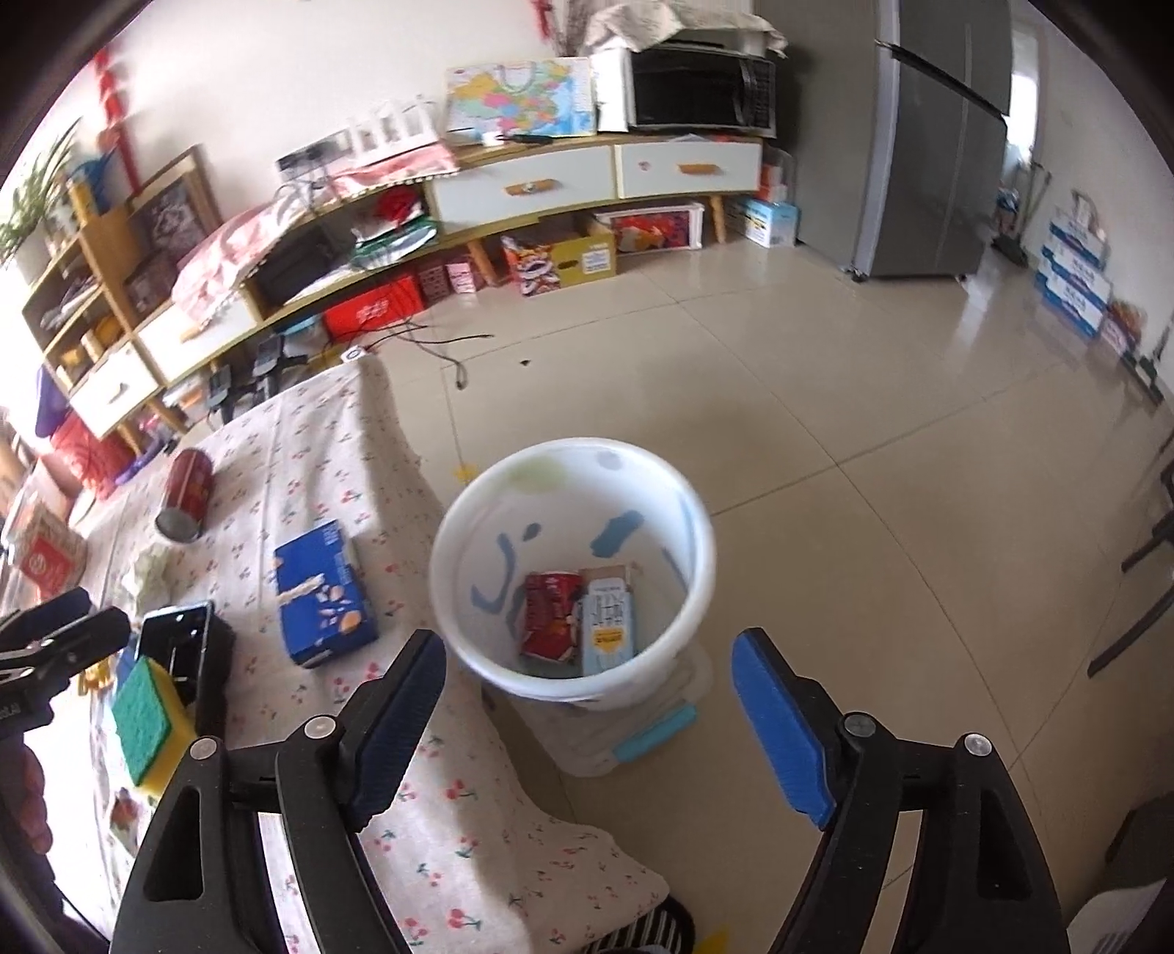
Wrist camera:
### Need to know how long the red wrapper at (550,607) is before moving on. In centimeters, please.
8.5 cm

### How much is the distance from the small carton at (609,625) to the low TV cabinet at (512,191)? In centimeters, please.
106.6 cm

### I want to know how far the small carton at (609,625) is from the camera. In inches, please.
15.6 in

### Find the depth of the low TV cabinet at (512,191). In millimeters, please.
906 mm

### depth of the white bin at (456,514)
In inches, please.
12.4 in

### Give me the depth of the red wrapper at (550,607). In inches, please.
16.0 in

